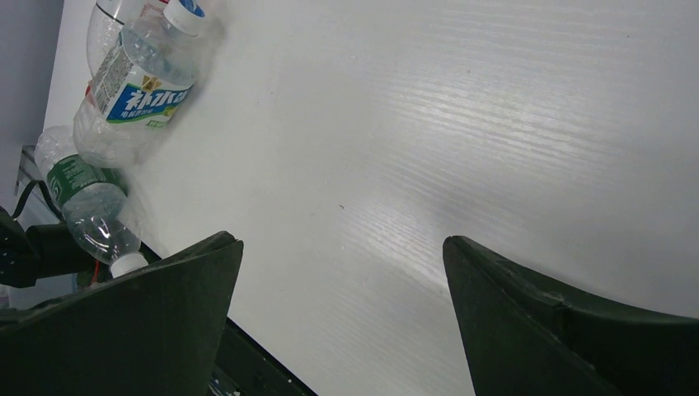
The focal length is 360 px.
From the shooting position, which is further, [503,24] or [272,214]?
[272,214]

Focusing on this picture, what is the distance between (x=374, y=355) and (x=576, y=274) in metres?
0.139

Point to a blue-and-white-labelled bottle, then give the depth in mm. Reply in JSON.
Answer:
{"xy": [136, 91], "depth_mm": 320}

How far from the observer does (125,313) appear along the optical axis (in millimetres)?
73

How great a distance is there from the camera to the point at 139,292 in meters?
0.082

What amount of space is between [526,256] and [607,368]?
153 millimetres

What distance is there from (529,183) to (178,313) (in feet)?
0.606

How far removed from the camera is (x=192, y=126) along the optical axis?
0.360 meters

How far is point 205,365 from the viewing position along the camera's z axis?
0.380ft

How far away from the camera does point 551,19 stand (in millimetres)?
193

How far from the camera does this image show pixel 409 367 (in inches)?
9.27

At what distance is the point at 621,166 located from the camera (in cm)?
17.7

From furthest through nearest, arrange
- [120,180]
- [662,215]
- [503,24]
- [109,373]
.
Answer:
[120,180], [503,24], [662,215], [109,373]

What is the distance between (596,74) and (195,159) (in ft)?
1.090

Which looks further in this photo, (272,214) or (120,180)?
(120,180)

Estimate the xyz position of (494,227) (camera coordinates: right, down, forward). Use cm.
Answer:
(8.7, 1.8, 20.8)

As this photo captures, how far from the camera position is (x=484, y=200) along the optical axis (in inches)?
8.32

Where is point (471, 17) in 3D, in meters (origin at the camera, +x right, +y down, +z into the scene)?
(0.076, -0.109, 0.216)
